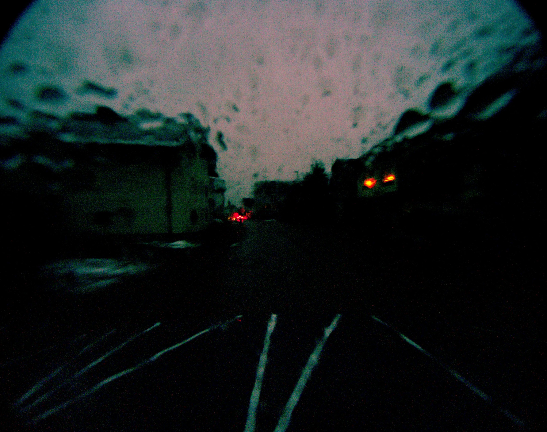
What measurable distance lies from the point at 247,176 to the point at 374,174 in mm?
57078

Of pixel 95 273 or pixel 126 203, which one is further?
pixel 126 203

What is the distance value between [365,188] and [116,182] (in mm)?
19306

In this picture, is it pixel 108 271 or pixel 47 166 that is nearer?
pixel 108 271

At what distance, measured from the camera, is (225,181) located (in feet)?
121

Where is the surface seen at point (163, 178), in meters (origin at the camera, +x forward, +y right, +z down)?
(12.30, -7.14, -2.56)

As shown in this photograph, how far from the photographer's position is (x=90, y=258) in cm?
754

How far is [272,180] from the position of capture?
2885 inches

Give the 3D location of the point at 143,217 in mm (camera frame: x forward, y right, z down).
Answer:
(12281, -8405, -58)

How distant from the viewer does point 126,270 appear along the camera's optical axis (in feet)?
19.8

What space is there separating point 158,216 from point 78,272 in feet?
23.0

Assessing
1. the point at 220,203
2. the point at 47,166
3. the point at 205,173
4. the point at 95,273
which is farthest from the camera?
the point at 220,203

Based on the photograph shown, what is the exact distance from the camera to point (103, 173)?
11.8 meters

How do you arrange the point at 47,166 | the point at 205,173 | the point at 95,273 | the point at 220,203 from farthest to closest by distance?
1. the point at 220,203
2. the point at 205,173
3. the point at 47,166
4. the point at 95,273

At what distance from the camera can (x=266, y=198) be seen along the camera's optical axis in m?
69.4

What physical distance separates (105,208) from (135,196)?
6.24 feet

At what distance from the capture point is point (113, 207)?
12016 millimetres

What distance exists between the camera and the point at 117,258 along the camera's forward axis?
7.61 metres

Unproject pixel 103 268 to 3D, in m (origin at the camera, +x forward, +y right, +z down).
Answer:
(6.19, -5.50, 1.62)

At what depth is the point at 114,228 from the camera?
12.1 meters

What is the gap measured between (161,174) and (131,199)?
7.92ft

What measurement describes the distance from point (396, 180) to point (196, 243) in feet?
46.0
